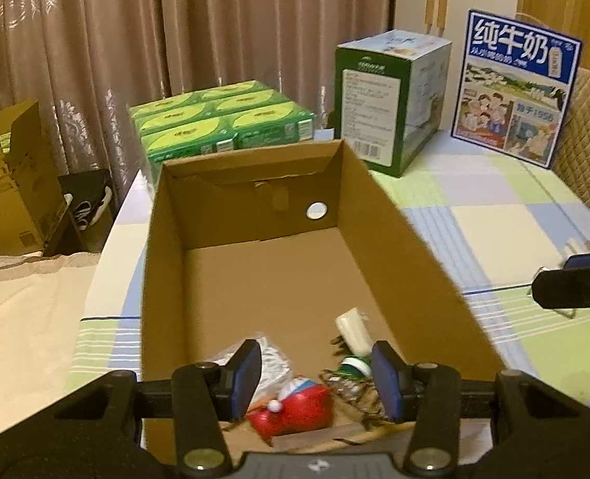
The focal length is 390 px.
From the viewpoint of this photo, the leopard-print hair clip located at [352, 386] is 11.8 inches away.
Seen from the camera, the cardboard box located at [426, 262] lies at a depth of 11.3 inches.
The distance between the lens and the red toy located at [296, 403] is 11.0 inches.
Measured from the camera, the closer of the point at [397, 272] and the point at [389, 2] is the point at [397, 272].
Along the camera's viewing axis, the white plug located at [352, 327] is 13.3 inches out.
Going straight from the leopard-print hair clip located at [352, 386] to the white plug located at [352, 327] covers 2.2 inches.
